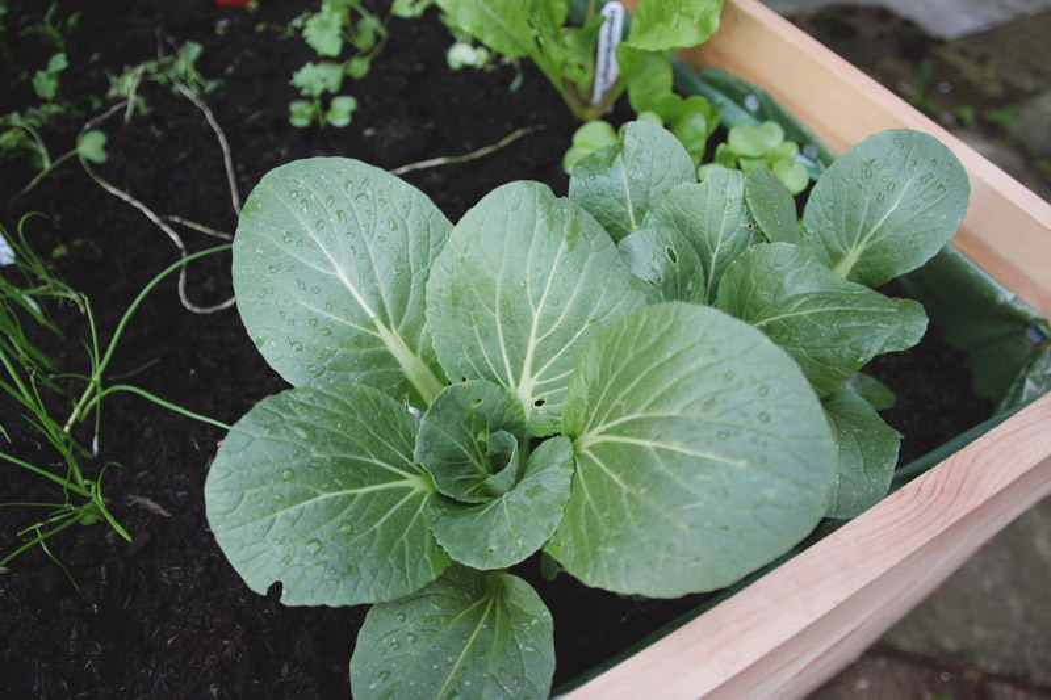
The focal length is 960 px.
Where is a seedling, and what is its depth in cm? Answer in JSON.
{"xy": [761, 154], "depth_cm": 55.2}
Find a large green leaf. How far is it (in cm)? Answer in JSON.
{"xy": [687, 455], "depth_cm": 34.0}
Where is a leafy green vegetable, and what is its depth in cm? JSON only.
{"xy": [536, 373], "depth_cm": 41.6}
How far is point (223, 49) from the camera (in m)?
0.68
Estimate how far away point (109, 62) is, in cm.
66.7
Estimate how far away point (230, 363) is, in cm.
53.5
